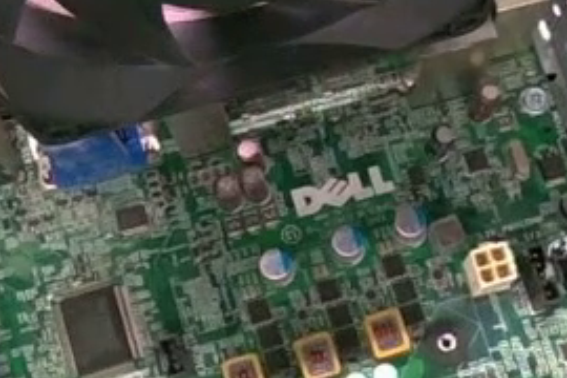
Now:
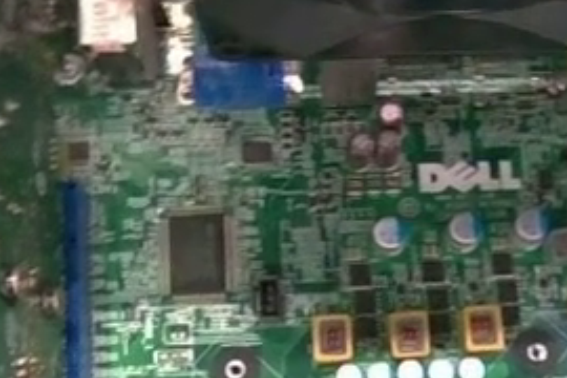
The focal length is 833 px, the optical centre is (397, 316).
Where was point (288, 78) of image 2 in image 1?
[145, 139]
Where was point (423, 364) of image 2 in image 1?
out of view
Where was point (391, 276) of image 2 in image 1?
[289, 304]
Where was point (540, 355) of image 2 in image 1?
[451, 345]
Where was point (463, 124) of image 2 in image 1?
[324, 142]
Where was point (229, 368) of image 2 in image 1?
out of view
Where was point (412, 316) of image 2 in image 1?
[316, 338]
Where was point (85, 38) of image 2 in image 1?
out of view
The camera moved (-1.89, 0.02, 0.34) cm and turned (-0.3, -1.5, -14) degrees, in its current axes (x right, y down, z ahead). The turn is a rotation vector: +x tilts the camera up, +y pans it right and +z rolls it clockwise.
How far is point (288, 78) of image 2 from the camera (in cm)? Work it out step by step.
Match in image 1: (145, 139)
Lens distortion: small
Without the rotation = (145, 139) rotated by (0.3, 1.5, 14) degrees = (218, 83)
Disparity in x = 218 − 288 = -70 px
Pixels from centre = 218 − 397 = -179 px
Depth = (focal length × move right − pixels from centre × move ahead) / disparity = (833 × (-1.89) − (-179) × 0.34) / (-70) = (-1574.37 − (-60.86)) / (-70) = -1513.51 / (-70) = 21.6 cm
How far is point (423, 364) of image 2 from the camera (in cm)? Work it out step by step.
Match in image 1: out of view, so can't triangulate
Estimated depth ≈ 20.3 cm
